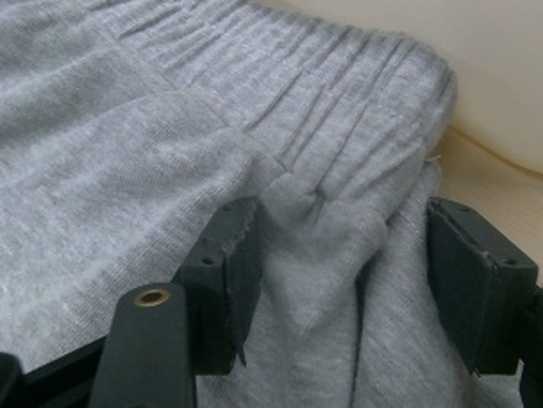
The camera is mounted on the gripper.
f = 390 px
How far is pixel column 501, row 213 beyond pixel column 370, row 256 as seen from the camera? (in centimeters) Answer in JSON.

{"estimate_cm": 3.0}

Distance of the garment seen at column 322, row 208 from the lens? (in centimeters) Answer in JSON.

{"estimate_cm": 9.0}

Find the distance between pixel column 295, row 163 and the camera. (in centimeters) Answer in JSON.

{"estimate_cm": 9.6}

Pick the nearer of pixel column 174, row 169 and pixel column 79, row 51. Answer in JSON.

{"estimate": "pixel column 174, row 169"}

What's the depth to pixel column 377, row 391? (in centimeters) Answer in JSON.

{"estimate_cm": 7.3}

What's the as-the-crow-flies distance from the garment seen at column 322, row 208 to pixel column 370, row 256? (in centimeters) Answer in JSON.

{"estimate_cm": 1.6}

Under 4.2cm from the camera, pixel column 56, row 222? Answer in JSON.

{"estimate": false}

